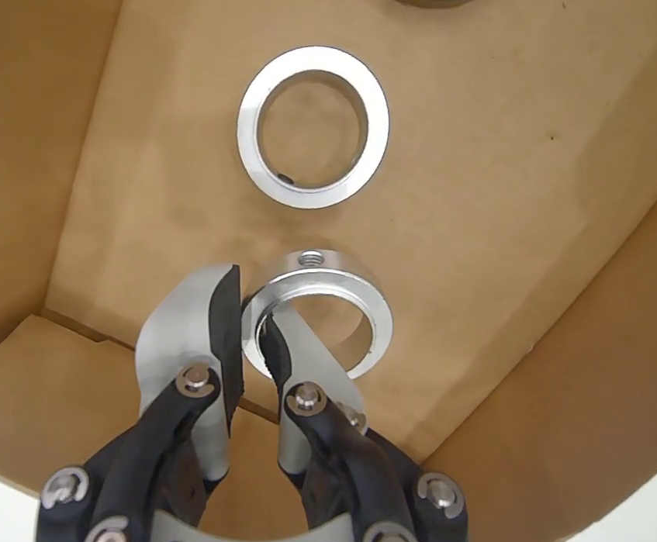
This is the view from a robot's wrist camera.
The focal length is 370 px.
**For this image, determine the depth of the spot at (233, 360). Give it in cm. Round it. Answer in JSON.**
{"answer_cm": 10}

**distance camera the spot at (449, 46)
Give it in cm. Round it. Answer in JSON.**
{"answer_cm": 13}

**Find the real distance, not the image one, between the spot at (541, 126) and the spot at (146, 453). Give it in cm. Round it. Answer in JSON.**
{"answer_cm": 16}

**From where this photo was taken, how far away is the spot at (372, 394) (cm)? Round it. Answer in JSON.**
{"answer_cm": 17}

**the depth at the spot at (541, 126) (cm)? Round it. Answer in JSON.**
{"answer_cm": 14}

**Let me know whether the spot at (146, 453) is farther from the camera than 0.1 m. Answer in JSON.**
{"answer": false}

